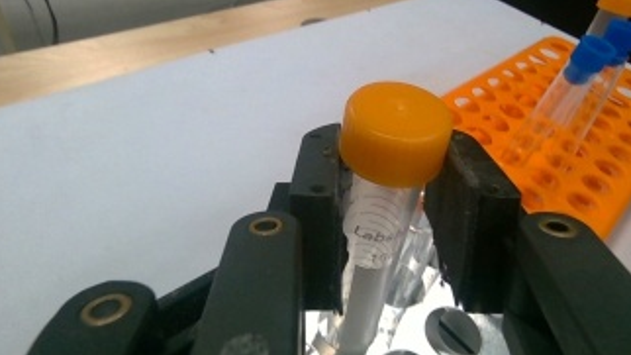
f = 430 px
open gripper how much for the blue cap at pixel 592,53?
15 mm
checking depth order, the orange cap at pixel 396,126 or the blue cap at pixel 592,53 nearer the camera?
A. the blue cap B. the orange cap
B
